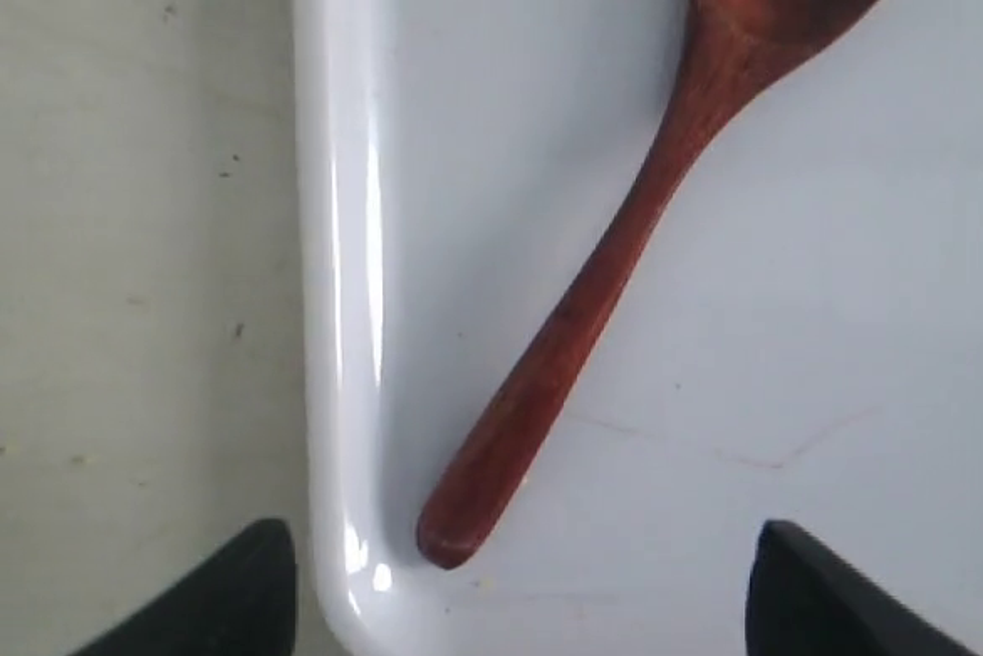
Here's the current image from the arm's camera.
- Pulling the tray at (836, 344) to centre it in the picture: is the trailing edge its left or right side? Return JSON.
- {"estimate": "right"}
- Which way, right or left, is the wrong direction to pan the camera to centre the tray at (836, 344)? Return JSON.
- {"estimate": "left"}
